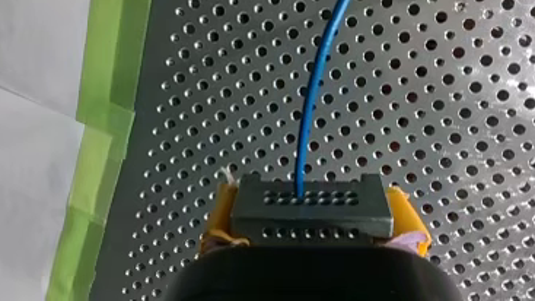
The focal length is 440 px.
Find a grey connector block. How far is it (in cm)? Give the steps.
Location: (340, 216)
Edges: (232, 209), (389, 209)
Apparent size = 389 − 232 = 157 px
Physical size ≈ 4.1 cm
Depth = focal length × physical size / apparent size = 440 × 4.1 / 157 = 11.5 cm
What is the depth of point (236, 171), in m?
0.368
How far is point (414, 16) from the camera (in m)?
0.317
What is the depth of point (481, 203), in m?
0.341
